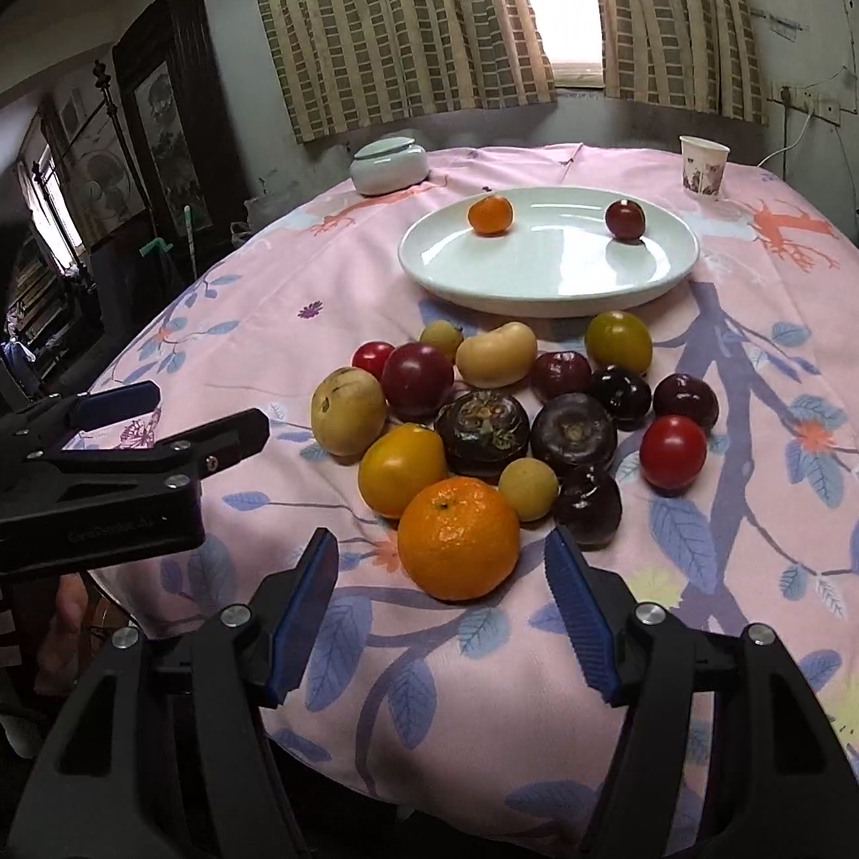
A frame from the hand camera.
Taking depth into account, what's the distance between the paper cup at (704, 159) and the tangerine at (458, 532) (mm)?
Around 554 mm, point to point.

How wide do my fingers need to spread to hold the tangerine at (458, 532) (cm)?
My estimate is 4.4 cm.

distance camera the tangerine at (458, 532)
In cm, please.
About 13.4 cm.

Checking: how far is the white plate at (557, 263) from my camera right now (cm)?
I'd say 31.1 cm.

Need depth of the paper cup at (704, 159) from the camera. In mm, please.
Approximately 355 mm.

